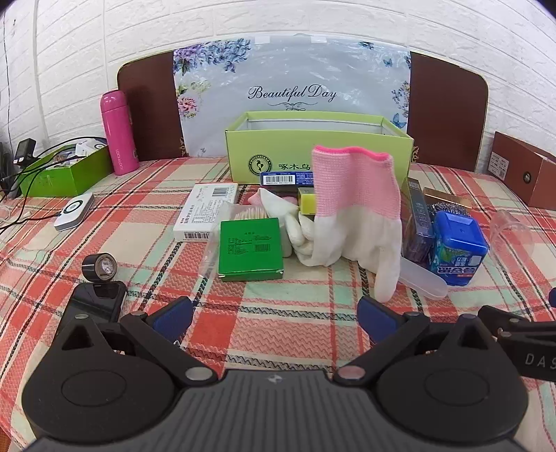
the flat green box located at (250, 249) distance to camera ... 24 centimeters
measured depth of the pink-and-white glove located at (354, 212) ... 21 centimeters
Distance (the frosted plastic case located at (422, 280), the blue tub located at (459, 243)) ... 5 centimeters
the open light-green box located at (278, 144) camera depth ... 35 centimeters
less depth (the frosted plastic case located at (422, 280) vs the pink bottle located at (118, 130)) ... the frosted plastic case
